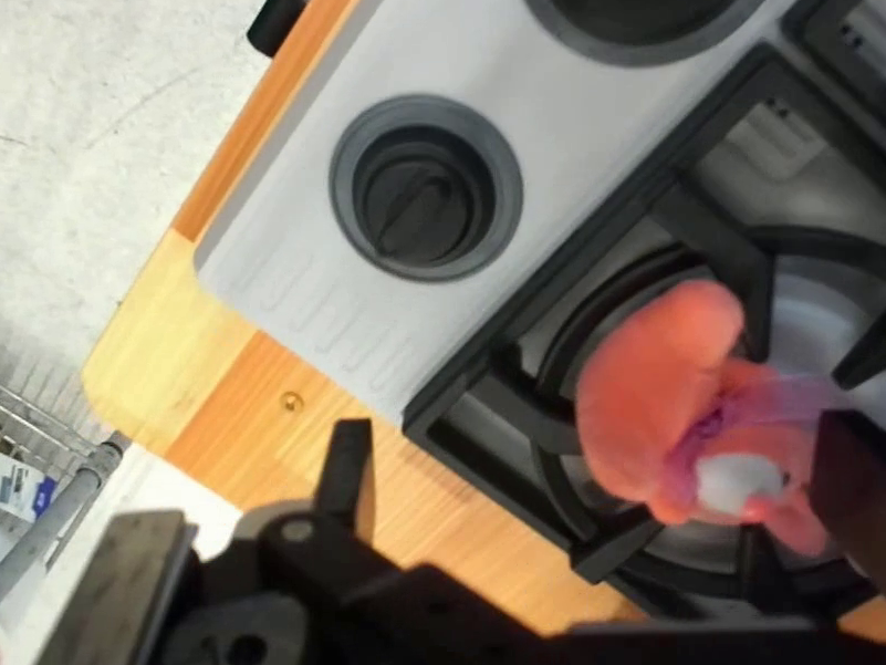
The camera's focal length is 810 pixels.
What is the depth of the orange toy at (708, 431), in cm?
18.2
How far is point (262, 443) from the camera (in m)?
0.264
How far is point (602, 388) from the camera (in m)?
0.185
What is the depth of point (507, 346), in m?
0.209
